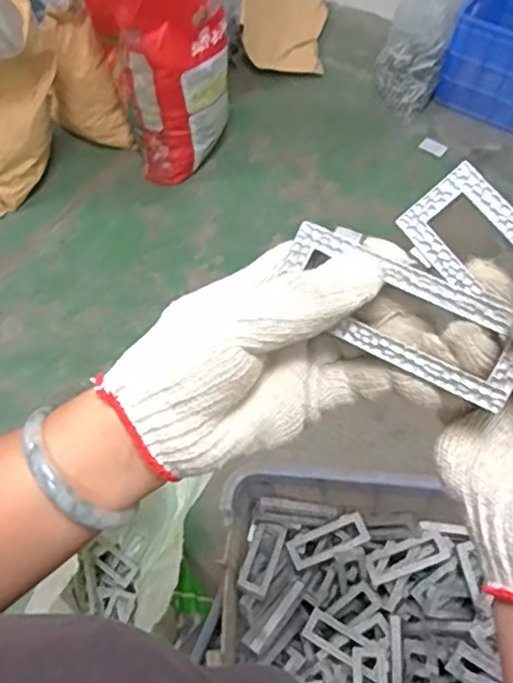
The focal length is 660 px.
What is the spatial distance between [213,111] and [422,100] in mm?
642

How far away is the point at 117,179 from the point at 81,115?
0.195 m

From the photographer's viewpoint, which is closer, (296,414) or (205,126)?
(296,414)

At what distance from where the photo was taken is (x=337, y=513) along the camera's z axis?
3.029 ft

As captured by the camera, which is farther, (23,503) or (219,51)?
(219,51)

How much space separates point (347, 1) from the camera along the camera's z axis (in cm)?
230.1

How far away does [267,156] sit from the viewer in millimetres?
1858

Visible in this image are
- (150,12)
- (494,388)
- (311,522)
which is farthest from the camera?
(150,12)

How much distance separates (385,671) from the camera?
0.853 m

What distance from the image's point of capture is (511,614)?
275 millimetres

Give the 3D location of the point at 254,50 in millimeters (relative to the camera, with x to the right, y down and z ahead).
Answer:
(-8, -881, 1982)

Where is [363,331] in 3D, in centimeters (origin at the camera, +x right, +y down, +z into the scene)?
(4.7, -0.4, 29.4)

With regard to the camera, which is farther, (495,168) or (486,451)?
(495,168)

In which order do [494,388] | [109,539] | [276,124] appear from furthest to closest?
[276,124] > [109,539] > [494,388]

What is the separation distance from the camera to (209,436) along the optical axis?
0.946 feet

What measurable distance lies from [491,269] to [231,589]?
2.146ft

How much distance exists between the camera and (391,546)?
93.0 centimetres

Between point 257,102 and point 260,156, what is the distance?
7.91 inches

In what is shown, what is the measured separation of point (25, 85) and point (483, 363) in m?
1.587

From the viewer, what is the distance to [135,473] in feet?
0.971

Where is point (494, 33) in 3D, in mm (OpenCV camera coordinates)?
(652, -846, 1835)

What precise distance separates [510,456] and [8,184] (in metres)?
1.698

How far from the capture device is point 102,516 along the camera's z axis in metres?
0.290
